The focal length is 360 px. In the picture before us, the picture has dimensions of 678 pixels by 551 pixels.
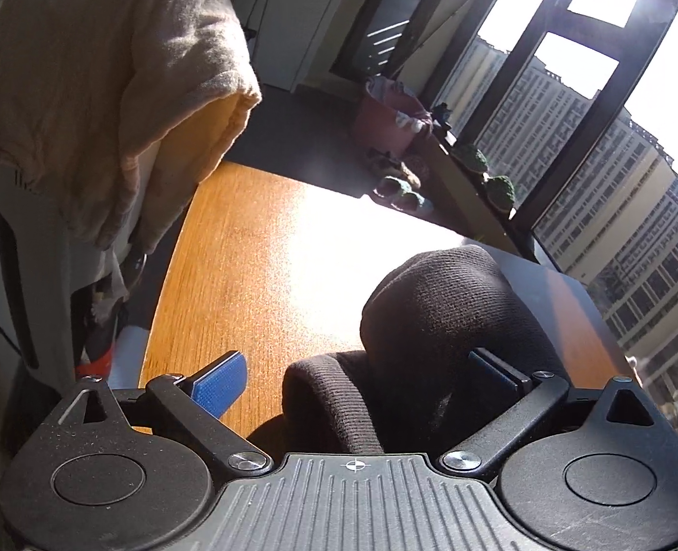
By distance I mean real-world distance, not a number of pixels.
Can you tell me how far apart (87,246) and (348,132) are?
204.0 centimetres

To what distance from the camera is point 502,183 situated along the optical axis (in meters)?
1.525

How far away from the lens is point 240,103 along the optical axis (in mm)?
219

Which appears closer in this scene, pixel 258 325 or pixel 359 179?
pixel 258 325

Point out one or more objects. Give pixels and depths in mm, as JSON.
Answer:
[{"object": "wooden table", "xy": [256, 257], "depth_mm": 241}]

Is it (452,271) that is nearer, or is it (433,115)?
(452,271)

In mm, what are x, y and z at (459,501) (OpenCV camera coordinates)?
(20, 38, 51)

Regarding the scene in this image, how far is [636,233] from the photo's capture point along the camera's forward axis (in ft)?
3.276

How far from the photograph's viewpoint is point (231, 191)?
0.920ft

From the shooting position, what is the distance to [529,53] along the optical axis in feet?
4.910

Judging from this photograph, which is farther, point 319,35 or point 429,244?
point 319,35

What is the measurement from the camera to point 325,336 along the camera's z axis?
21.7 centimetres

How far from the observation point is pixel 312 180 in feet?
4.967

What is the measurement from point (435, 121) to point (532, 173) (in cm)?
94.3

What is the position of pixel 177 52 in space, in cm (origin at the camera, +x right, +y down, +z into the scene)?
(-8.2, -11.1, 14.6)

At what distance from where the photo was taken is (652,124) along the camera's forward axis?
90.5 centimetres

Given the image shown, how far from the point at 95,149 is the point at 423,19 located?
2.586m

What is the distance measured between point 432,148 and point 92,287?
206.2 centimetres
